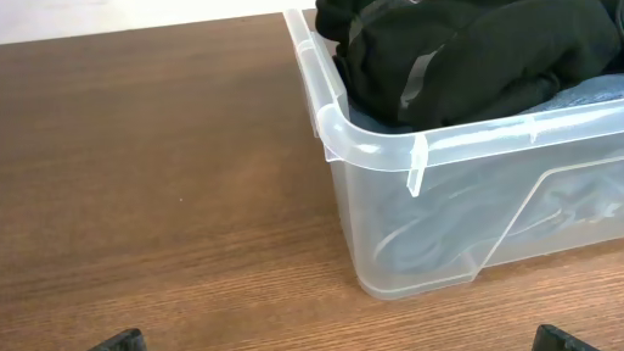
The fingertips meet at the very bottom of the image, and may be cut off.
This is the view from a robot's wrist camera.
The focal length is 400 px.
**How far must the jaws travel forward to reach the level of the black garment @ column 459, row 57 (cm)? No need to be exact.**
15 centimeters.

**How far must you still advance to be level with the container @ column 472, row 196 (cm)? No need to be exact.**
9 centimeters.

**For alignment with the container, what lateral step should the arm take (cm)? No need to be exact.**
Right by 6 centimeters.

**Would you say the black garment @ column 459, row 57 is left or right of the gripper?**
Right.

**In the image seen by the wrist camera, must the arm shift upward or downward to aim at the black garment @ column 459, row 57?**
Up.

